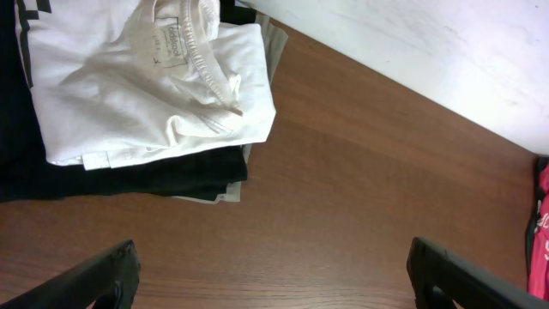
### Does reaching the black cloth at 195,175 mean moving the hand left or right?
For alignment with the black cloth at 195,175, the direction of travel is left.

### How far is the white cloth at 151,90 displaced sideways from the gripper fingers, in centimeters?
The side offset from the fingertips to the white cloth at 151,90 works out to 11.4 centimeters left.

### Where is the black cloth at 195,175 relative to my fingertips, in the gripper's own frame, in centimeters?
In the end effector's frame, the offset from the fingertips to the black cloth at 195,175 is 9.1 centimeters left, 8.7 centimeters down and 20.1 centimeters forward.

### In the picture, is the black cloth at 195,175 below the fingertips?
No.

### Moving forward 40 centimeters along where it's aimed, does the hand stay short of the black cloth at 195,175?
no

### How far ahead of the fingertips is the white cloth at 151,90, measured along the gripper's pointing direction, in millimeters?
The forward distance from the fingertips along the tool axis to the white cloth at 151,90 is 185 millimeters.

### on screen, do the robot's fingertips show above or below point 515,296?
In the image, the robot's fingertips are above point 515,296.

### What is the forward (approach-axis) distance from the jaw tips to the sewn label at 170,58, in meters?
To be level with the sewn label at 170,58, the gripper must still advance 0.206 meters.

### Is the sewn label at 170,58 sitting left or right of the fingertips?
Relative to my fingers, the sewn label at 170,58 is on my left.

